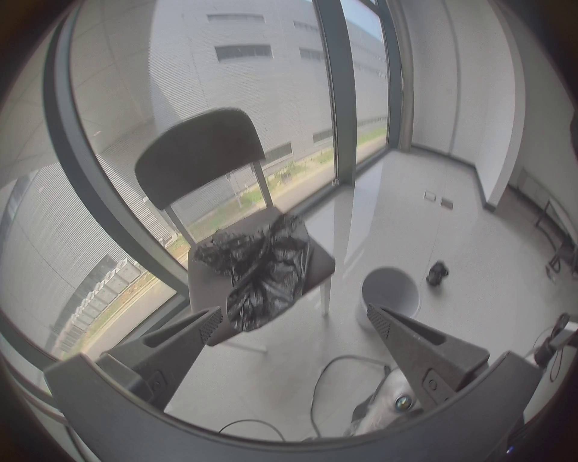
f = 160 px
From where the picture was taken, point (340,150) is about 119.6 centimeters away.
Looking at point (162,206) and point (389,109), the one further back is point (389,109).
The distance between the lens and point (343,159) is 122.7 centimeters.
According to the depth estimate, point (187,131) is 32.7 centimeters from the camera.
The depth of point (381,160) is 165.6 centimeters.
